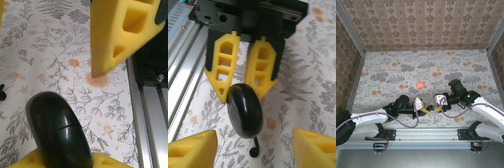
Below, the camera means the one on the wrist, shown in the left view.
* **the surface at x=160, y=164 distance from lens:** 216 mm.
* **measured depth of the glossy black charging case located at x=58, y=143:** 65 mm.
* **larger camera distance the surface at x=164, y=92 or the surface at x=59, y=6:** The surface at x=59, y=6.
* **depth of the surface at x=133, y=46:** 91 mm.
